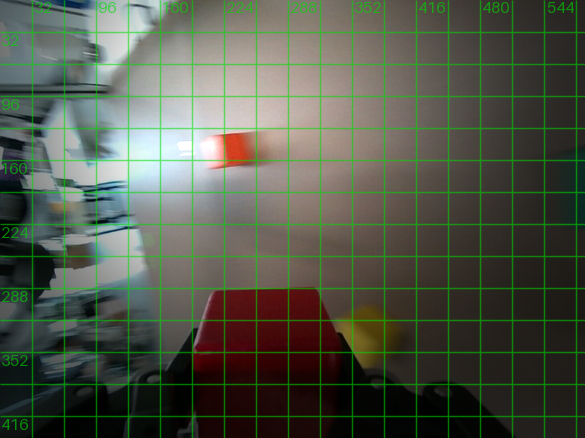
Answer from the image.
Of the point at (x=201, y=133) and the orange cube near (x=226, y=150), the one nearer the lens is the orange cube near (x=226, y=150).
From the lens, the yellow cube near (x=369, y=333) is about 39.4 centimetres away.
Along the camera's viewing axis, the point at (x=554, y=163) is 25.6 centimetres out.
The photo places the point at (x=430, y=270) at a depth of 36.3 centimetres.
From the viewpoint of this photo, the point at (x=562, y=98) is 24.5 centimetres away.
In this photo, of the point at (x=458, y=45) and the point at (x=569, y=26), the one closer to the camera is the point at (x=569, y=26).
